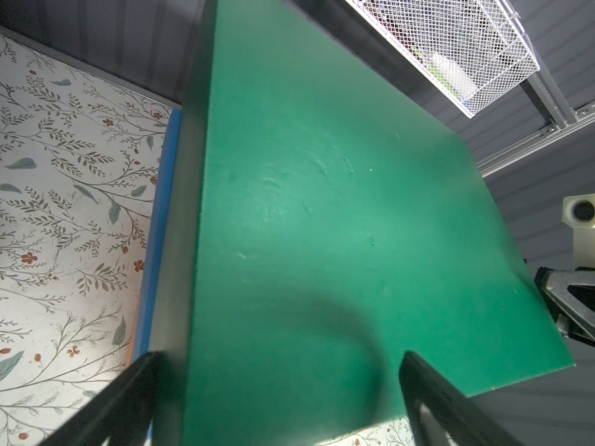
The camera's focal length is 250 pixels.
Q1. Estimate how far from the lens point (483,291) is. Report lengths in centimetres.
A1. 18.8 centimetres

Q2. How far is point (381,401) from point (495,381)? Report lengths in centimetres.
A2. 9.5 centimetres

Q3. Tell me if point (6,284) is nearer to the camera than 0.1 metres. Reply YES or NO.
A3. NO

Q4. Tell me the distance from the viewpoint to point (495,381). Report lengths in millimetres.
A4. 149 millimetres

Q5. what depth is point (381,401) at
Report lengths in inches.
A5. 3.9 inches

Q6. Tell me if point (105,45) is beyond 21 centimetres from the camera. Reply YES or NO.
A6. YES

